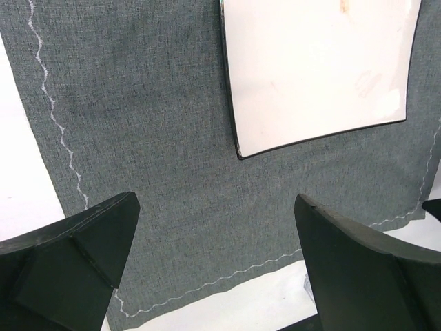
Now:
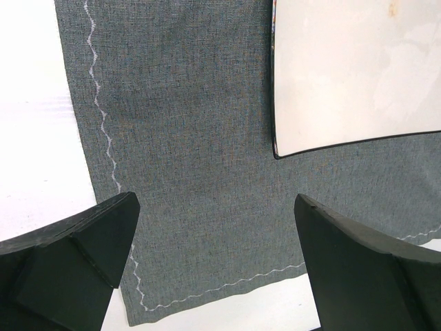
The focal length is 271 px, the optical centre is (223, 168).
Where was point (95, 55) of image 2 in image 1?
[46, 71]
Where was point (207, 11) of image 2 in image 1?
[157, 19]
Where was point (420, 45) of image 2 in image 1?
[375, 39]
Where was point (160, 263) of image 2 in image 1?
[137, 268]
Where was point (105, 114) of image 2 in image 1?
[63, 129]
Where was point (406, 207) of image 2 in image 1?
[379, 196]
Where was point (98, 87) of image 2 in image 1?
[53, 102]
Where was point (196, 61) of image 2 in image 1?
[150, 69]
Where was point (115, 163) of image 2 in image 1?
[79, 175]
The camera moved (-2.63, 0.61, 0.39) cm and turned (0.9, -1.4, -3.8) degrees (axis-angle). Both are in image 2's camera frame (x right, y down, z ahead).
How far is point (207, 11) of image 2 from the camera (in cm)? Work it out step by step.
Match in image 1: (157, 19)
Lens distortion: small
Without the rotation = (157, 19) rotated by (-0.9, 1.4, 3.8) degrees = (174, 21)
Parallax in x = 174 - 207 = -33 px
Pixels from centre = 174 - 223 = -49 px
Depth = (focal length × move right - pixels from centre × move ahead) / parallax = (271 × (-2.63) - (-49) × 0.39) / (-33) = (-712.73 - (-19.11)) / (-33) = -693.62 / (-33) = 21.0 cm
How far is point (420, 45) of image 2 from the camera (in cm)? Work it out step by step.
Match in image 1: (375, 39)
Lens distortion: small
Without the rotation = (375, 39) rotated by (-0.9, 1.4, 3.8) degrees = (391, 53)
Parallax in x = 391 - 420 = -29 px
Pixels from centre = 391 - 223 = 168 px
Depth = (focal length × move right - pixels from centre × move ahead) / parallax = (271 × (-2.63) - 168 × 0.39) / (-29) = (-712.73 - 65.52) / (-29) = -778.25 / (-29) = 26.8 cm
